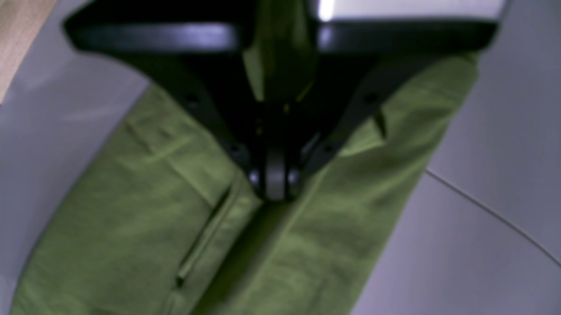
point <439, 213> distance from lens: 5 inches
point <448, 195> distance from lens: 5 inches
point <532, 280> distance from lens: 5 inches
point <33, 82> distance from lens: 5 inches
